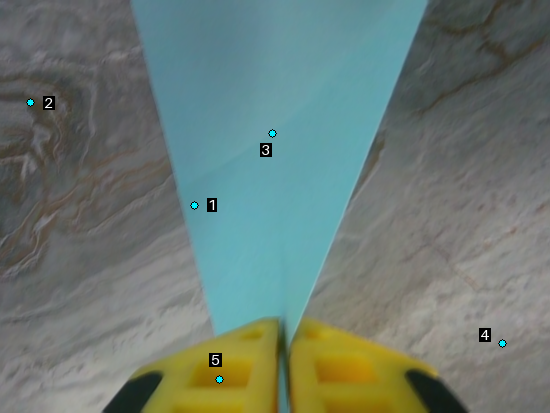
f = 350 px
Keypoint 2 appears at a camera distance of 134 mm.
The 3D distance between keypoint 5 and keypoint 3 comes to 73 mm.
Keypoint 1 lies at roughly 117 mm from the camera.
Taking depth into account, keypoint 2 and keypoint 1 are 80 mm apart.
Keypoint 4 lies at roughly 99 mm from the camera.
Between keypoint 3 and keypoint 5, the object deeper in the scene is keypoint 3.
